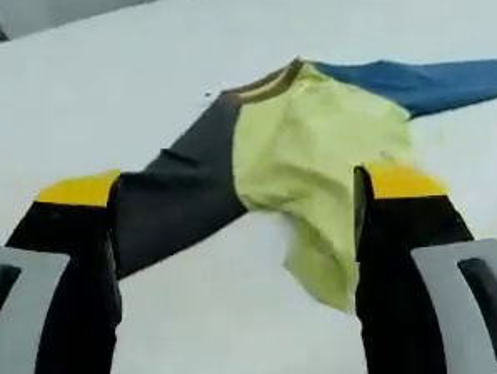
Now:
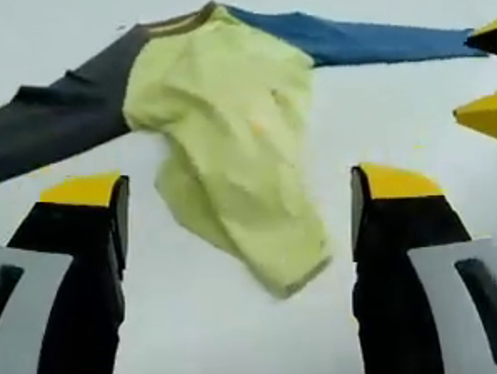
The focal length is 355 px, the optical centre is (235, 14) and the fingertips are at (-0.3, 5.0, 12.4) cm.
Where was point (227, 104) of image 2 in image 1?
[341, 173]
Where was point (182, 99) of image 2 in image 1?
[299, 176]
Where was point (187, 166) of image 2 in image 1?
[319, 244]
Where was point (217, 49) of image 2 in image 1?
[318, 113]
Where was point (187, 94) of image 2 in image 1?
[303, 170]
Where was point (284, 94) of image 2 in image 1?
[390, 154]
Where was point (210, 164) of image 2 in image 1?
[345, 241]
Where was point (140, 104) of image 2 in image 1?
[253, 183]
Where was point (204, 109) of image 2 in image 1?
[328, 187]
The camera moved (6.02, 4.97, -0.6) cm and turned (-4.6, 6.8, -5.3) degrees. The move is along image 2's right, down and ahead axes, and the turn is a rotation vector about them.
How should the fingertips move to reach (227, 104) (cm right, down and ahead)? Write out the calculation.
Same point in image 1: (341, 173)
Lens distortion: too large to triangulate
Depth by eye: about 30.1 cm
Right of the camera = (x - centre x) * depth / focal length = (227 - 235) * 30.1 / 355 = -0.7 cm
Down from the camera = (y - centre y) * depth / focal length = (104 - 14) * 30.1 / 355 = 7.6 cm
Offset = (right, down, depth) - fingertips = (-0.7, 7.6, 30.1) - (-0.3, 5.0, 12.4) = (-0.4, 2.6, 17.7) cm
Would the fingertips close on that exact spot? no
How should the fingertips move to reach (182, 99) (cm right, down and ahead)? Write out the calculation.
Same point in image 1: (299, 176)
Lens distortion: too large to triangulate
Depth by eye: about 31.5 cm
Right of the camera: about -4.8 cm
Down from the camera: about 7.7 cm
Offset = (right, down, depth) - fingertips = (-4.8, 7.7, 31.5) - (-0.3, 5.0, 12.4) = (-4.5, 2.7, 19.1) cm
Would the fingertips close on that exact spot? no
